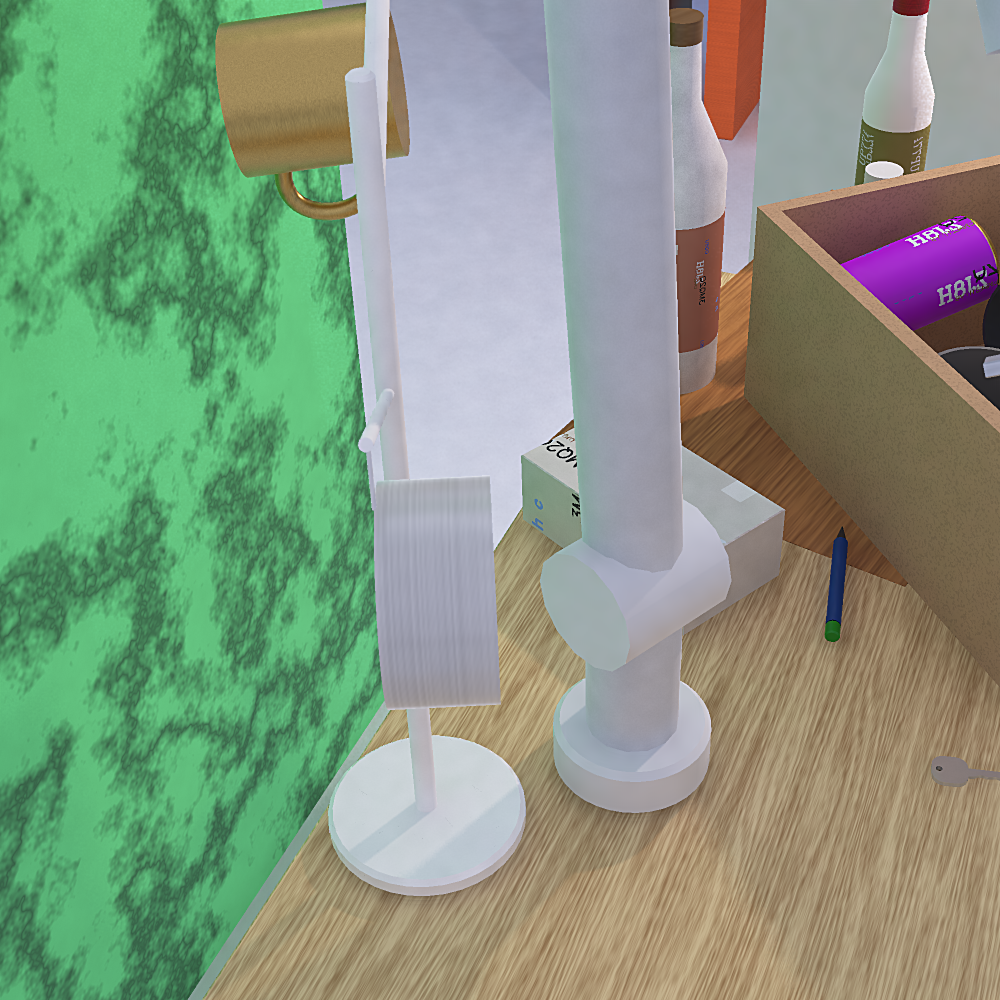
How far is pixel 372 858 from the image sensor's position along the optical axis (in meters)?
0.926

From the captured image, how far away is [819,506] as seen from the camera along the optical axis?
1187 millimetres

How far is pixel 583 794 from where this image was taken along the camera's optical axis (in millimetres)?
965

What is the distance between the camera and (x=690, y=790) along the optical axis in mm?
967

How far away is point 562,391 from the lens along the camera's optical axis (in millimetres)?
2513

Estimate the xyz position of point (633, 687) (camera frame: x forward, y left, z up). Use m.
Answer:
(0.923, -0.076, -0.107)

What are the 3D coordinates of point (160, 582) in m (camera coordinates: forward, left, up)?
(1.430, 0.301, -0.073)

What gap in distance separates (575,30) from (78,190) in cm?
59.8

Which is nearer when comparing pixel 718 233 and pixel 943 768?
pixel 943 768

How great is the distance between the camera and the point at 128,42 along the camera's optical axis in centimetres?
121.4

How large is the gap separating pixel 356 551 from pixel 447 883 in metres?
0.925

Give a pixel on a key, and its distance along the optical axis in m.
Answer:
[957, 772], 0.976 m

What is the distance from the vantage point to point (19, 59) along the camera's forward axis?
3.620 feet

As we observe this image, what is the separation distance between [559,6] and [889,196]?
577mm

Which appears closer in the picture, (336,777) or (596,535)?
(596,535)

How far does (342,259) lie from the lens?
63.97 inches

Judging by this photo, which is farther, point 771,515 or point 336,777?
point 336,777

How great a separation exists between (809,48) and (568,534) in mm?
723
